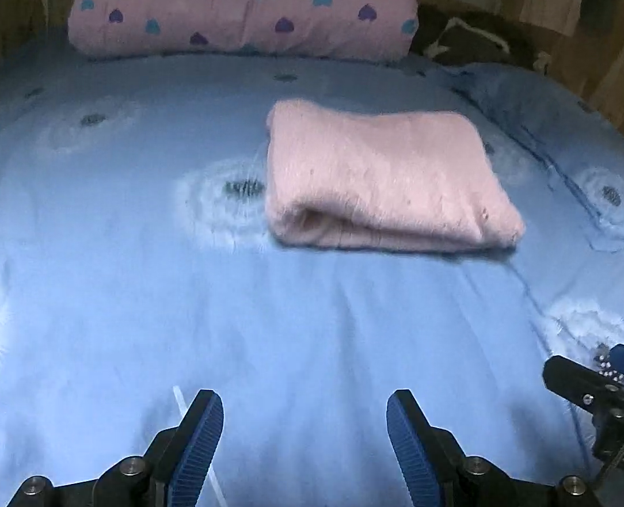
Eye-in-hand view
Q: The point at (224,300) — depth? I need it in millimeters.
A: approx. 230 mm
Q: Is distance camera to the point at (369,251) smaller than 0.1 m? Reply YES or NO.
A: NO
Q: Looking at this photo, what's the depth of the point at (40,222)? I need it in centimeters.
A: approx. 26.4 cm
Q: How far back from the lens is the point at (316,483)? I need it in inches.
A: approx. 5.9 in
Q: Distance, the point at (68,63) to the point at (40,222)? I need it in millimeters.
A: approx. 798 mm
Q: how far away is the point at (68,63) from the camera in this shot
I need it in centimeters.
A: approx. 71.2 cm
